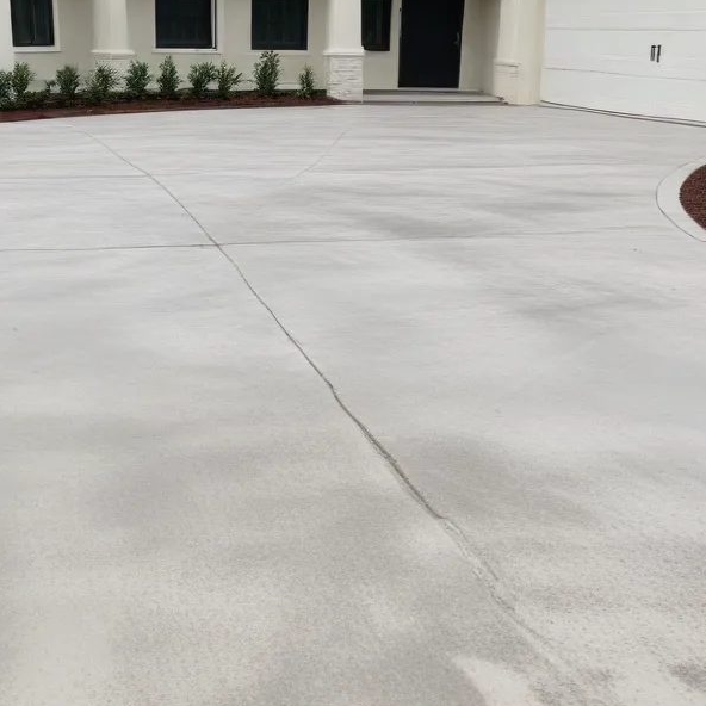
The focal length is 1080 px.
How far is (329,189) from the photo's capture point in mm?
10144

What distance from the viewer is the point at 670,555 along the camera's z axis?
11.6ft

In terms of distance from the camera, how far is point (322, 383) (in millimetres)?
4952

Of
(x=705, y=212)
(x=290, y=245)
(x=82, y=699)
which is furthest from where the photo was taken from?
(x=705, y=212)

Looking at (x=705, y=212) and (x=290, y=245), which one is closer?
(x=290, y=245)

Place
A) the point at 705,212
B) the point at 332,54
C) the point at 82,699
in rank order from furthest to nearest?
the point at 332,54, the point at 705,212, the point at 82,699

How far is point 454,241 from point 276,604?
17.0ft

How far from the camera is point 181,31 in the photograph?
67.1ft

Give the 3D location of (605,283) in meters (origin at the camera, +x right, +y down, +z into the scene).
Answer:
(1.57, -0.44, 6.91)

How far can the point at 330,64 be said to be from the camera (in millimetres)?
20071

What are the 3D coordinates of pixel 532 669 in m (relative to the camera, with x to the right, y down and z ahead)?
(0.47, 0.83, 2.89)

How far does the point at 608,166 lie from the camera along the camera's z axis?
1180cm

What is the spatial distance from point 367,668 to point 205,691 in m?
0.43

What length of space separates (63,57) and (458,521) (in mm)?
17797

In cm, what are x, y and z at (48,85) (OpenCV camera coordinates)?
(-533, -469, 1844)

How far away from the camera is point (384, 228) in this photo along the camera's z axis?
27.5 ft

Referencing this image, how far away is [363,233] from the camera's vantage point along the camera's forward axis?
322 inches

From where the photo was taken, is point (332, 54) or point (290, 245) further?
point (332, 54)

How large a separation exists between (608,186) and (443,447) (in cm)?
684

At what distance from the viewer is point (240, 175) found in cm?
1074

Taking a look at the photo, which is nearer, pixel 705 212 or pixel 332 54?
pixel 705 212

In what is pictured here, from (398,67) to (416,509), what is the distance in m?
19.1

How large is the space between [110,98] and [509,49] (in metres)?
7.38
